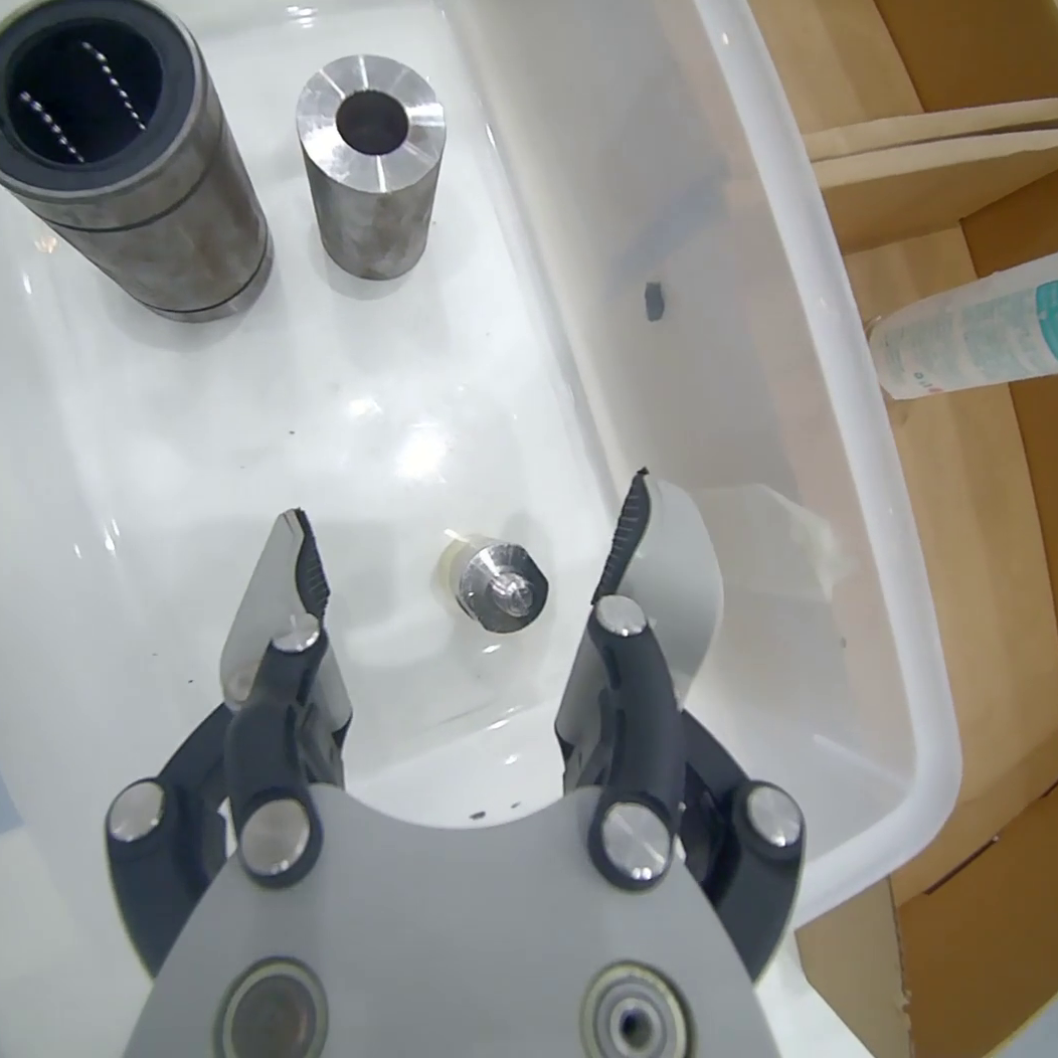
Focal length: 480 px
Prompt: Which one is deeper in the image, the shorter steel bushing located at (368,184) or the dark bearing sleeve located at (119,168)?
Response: shorter steel bushing

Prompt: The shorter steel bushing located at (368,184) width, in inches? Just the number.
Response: 1.4

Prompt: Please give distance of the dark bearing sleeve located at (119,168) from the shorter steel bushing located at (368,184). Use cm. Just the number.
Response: 5.5

